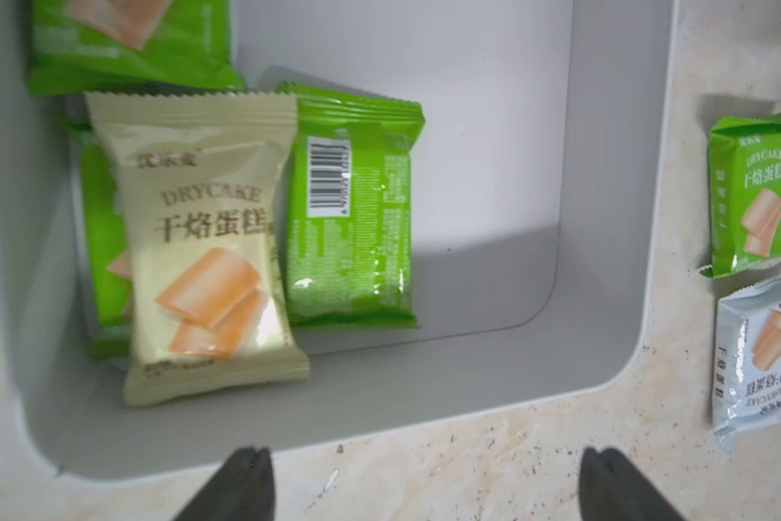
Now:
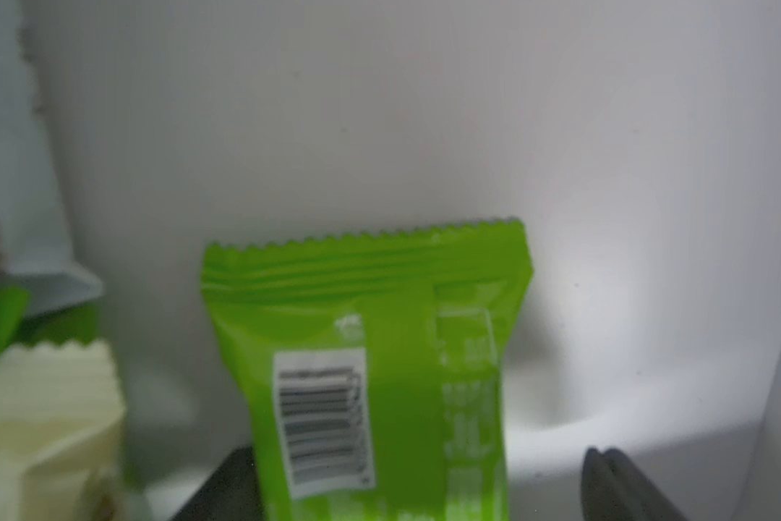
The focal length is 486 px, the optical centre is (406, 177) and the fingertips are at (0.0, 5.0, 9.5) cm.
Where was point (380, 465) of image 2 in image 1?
[352, 204]
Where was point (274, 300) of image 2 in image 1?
[310, 114]
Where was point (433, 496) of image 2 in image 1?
[376, 226]
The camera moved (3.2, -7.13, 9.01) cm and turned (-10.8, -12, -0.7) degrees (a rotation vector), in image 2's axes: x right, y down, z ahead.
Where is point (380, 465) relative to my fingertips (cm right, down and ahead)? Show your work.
Same point in image 1: (352, 204)
Lens distortion: small
With the camera's turn undone = (352, 204) rotated by (10.8, 12, 0.7) degrees = (455, 112)
Parallax in y = 112 - 465 = -353 px
Pixels from centre = 112 - 177 = -65 px
Depth = (focal length * move down - pixels from centre * move ahead) / parallax = (486 * (-7.13) - (-65) * 9.01) / (-353) = (-3465.18 - (-585.65)) / (-353) = -2879.53 / (-353) = 8.2 cm
Right of the camera ≈ -0.4 cm
Down from the camera ≈ 4.5 cm
From the fingertips = (right, down, depth) - fingertips = (-0.4, 4.5, 8.2) - (0.0, 5.0, 9.5) = (-0.4, -0.5, -1.3) cm
Between the fingers? maybe
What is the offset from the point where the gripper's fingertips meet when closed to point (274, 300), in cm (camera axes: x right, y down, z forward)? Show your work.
Same point in image 1: (310, 114)
Lens distortion: small
With the camera's turn undone = (310, 114) rotated by (10.8, 12, 0.7) degrees = (413, 19)
Parallax in y = 19 - 300 = -281 px
Pixels from centre = 19 - 177 = -158 px
Depth = (focal length * move down - pixels from centre * move ahead) / parallax = (486 * (-7.13) - (-158) * 9.01) / (-281) = (-3465.18 - (-1423.58)) / (-281) = -2041.6 / (-281) = 7.3 cm
Right of the camera = (x - centre x) * depth / focal length = (274 - 406) * 7.3 / 486 = -2.0 cm
Down from the camera = (y - centre y) * depth / focal length = (300 - 177) * 7.3 / 486 = 1.8 cm
From the fingertips = (right, down, depth) - fingertips = (-2.0, 1.8, 7.3) - (0.0, 5.0, 9.5) = (-2.0, -3.2, -2.2) cm
Between the fingers? no
